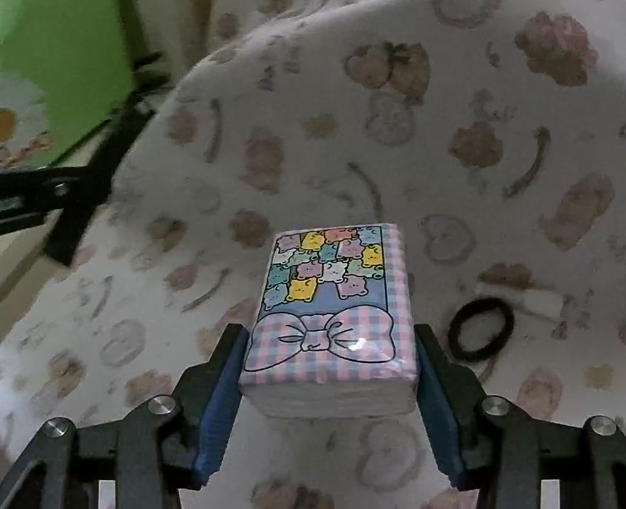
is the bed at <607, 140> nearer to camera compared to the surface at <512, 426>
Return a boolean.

false

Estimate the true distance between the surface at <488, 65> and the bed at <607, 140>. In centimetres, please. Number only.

5.9

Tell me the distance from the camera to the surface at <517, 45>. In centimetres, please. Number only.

11.2

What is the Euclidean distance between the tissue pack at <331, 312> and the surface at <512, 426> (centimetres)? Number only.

6.2

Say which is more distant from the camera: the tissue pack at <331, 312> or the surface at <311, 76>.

surface at <311, 76>

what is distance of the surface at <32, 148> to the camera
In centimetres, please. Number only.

32.0

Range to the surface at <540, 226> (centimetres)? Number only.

16.1

